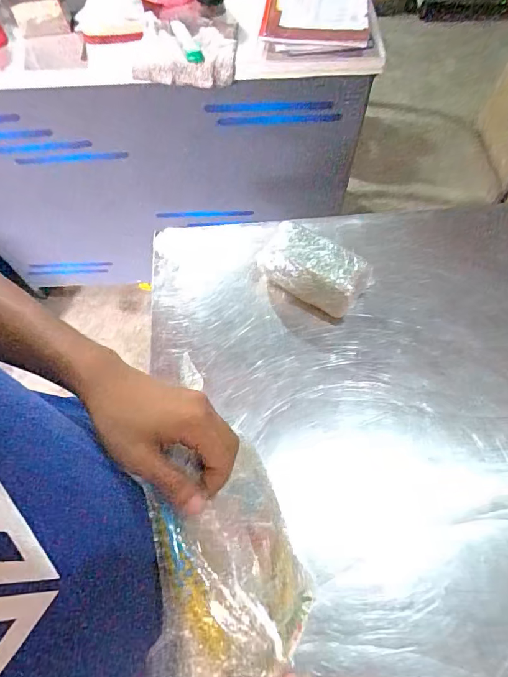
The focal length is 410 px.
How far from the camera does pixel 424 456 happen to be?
0.589m

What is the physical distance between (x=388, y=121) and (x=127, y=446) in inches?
79.82

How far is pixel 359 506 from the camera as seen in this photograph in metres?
0.573

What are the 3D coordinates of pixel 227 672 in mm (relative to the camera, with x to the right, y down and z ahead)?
(-20, 255, 308)

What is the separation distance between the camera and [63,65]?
846mm

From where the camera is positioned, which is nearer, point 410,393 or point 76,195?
point 410,393

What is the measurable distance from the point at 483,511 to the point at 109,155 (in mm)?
1102

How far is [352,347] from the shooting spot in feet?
2.179

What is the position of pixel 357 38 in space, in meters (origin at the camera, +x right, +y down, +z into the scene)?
(0.193, -0.558, 0.773)

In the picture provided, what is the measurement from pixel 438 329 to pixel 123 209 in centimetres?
95.5

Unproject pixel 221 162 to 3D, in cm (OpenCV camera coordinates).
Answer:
(-8.5, -46.3, 108.7)

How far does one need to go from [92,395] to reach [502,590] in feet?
1.768

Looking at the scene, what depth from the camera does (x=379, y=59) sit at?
0.825m

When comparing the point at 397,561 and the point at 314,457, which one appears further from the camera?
the point at 314,457

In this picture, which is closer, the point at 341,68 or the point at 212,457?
the point at 212,457

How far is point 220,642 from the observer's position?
313 millimetres

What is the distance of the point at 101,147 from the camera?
1.039m

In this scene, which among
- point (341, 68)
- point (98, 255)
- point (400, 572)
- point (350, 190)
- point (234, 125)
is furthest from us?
point (350, 190)

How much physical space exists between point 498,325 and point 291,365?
0.351 meters

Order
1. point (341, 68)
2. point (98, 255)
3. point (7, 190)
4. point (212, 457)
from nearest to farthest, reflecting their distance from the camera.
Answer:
point (212, 457), point (341, 68), point (7, 190), point (98, 255)

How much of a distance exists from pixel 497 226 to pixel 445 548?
0.550 m

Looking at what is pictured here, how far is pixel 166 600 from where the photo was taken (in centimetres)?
32.6

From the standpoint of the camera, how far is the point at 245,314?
70.6 centimetres
